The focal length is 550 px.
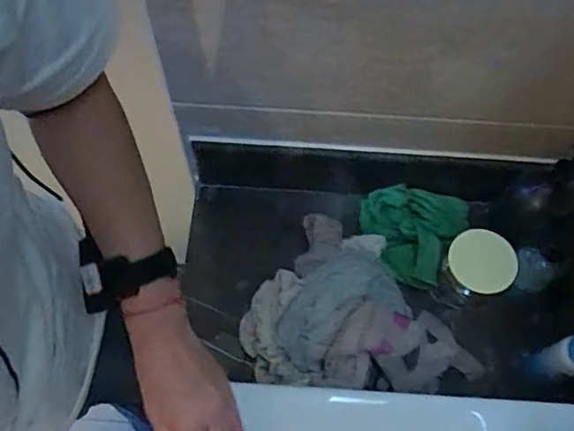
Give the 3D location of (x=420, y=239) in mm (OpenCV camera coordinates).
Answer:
(189, 34, 773)

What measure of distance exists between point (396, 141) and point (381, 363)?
0.937 feet

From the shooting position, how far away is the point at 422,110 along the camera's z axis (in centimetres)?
67.3

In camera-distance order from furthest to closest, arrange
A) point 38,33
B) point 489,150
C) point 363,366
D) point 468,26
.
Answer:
point 489,150 > point 363,366 > point 468,26 > point 38,33

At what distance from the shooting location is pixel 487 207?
2.596 ft

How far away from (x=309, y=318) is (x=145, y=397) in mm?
241

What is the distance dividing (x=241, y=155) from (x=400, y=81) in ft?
0.82

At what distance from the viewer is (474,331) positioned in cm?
74.1

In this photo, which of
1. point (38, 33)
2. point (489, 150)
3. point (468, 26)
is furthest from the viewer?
point (489, 150)

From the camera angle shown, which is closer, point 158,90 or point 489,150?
point 158,90

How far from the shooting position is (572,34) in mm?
553

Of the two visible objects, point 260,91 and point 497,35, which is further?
point 260,91

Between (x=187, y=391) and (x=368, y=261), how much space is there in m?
0.33

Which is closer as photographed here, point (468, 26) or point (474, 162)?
point (468, 26)

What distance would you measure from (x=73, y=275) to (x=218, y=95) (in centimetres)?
28.5

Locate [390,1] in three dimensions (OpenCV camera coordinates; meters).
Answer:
(0.099, -0.204, 0.523)

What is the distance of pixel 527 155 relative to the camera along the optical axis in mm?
743

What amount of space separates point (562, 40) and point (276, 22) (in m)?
0.29

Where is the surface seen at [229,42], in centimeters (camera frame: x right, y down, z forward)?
(-6.3, -18.7, 59.3)

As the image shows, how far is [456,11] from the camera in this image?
0.54 meters

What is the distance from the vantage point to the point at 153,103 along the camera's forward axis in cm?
64.8

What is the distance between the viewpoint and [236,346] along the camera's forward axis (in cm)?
71.8

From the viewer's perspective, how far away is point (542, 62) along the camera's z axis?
58.9cm
